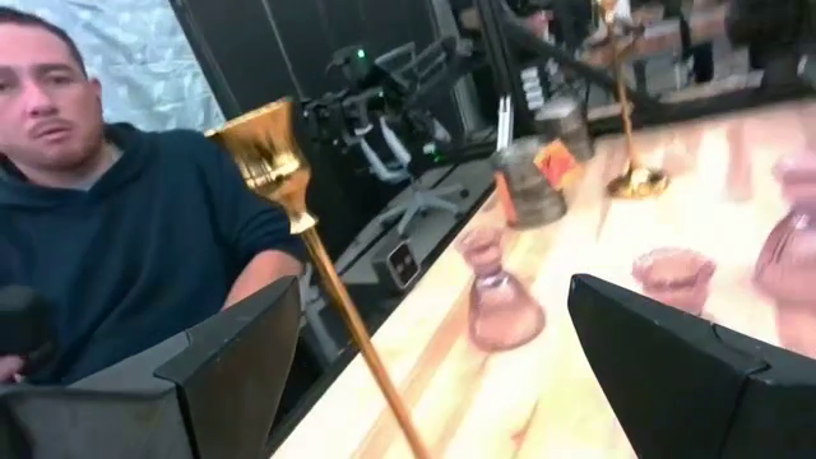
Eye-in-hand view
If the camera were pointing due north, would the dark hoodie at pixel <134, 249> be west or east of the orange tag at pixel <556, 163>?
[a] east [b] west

b

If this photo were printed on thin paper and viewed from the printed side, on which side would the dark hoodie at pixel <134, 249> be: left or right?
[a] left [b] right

a

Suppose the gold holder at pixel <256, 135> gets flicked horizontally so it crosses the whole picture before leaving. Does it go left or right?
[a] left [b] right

b

